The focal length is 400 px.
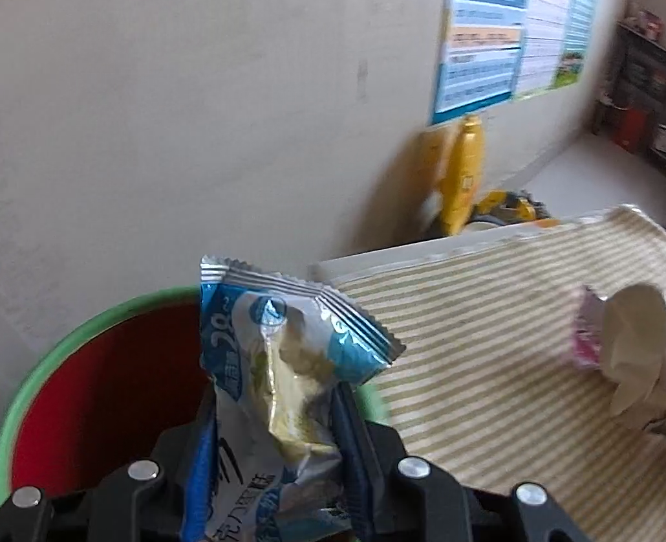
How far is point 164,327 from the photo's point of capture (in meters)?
0.28

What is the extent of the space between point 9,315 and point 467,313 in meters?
0.45

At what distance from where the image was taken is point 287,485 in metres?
0.09

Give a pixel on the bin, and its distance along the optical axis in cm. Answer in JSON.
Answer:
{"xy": [25, 406], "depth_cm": 19.4}

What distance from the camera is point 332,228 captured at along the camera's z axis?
657 mm

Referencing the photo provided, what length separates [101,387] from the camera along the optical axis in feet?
0.87

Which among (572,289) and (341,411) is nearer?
(341,411)

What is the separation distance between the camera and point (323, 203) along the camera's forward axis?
23.64 inches

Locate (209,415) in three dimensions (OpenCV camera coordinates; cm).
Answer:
(-3.3, 3.9, 9.8)

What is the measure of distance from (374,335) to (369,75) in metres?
0.48

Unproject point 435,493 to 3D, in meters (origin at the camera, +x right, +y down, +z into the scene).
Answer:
(0.022, 0.044, 0.069)

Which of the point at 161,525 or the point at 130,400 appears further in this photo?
the point at 130,400

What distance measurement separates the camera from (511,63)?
792mm

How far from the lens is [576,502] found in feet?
0.67

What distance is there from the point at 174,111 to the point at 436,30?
0.45 m

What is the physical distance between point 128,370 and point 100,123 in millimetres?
220

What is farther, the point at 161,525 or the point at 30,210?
the point at 30,210

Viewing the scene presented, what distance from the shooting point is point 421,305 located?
1.035 ft
